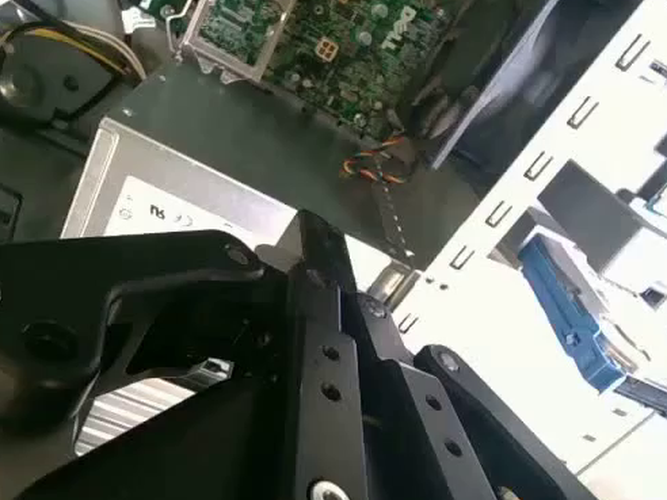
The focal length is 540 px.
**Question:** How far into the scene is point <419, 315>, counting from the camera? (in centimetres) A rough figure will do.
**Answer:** about 23 centimetres

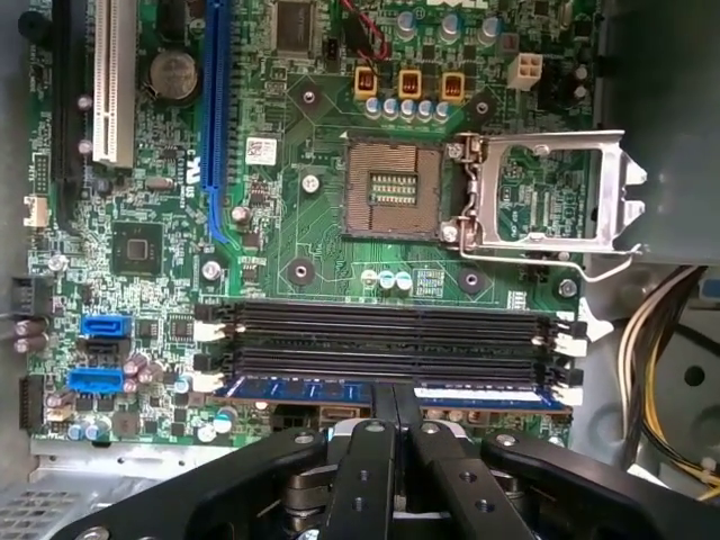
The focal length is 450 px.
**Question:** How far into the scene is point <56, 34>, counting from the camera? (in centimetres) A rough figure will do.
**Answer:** about 18 centimetres

